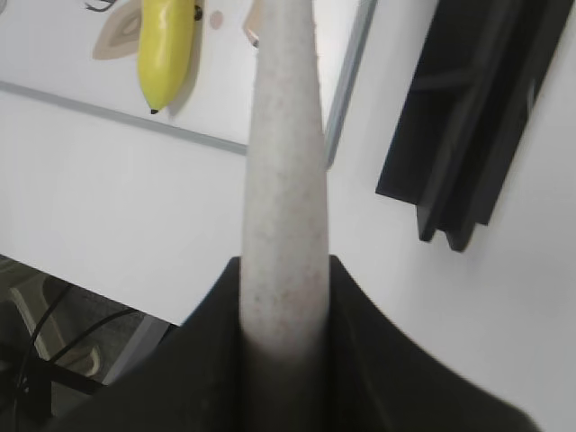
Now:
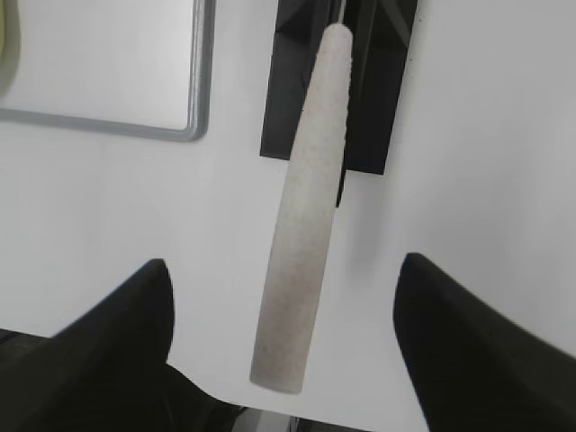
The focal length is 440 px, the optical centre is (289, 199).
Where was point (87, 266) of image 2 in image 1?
[212, 265]
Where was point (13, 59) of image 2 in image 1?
[186, 90]
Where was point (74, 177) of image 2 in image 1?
[215, 190]
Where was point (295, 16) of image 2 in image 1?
[436, 86]
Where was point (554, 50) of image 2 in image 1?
out of view
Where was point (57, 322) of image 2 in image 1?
[178, 308]
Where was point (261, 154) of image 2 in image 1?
[376, 192]
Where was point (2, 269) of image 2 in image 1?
[143, 256]
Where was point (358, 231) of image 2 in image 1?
[456, 273]
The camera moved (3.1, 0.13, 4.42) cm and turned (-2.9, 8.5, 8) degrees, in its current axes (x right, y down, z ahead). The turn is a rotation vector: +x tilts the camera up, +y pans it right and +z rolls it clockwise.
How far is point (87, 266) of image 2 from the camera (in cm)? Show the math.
In image 1: (212, 265)
Lens distortion: small
Corrected for the turn = (212, 265) rotated by (2.9, -8.5, -8) degrees = (152, 259)
Shift in x = 152 - 87 = 65 px
Pixels from centre = 152 - 289 = -137 px
Depth = (focal length × move right - pixels from centre × move ahead) / shift = (440 × 3.1 - (-137) × 4.42) / 65 = (1364 - (-605.54)) / 65 = 1969.54 / 65 = 30.3 cm
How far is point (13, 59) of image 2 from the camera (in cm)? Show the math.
In image 1: (186, 90)
Lens distortion: small
Corrected for the turn = (186, 90) rotated by (2.9, -8.5, -8) degrees = (95, 81)
Shift in x = 95 - 13 = 82 px
Pixels from centre = 95 - 289 = -194 px
Depth = (focal length × move right - pixels from centre × move ahead) / shift = (440 × 3.1 - (-194) × 4.42) / 82 = (1364 - (-857.48)) / 82 = 2221.48 / 82 = 27.1 cm
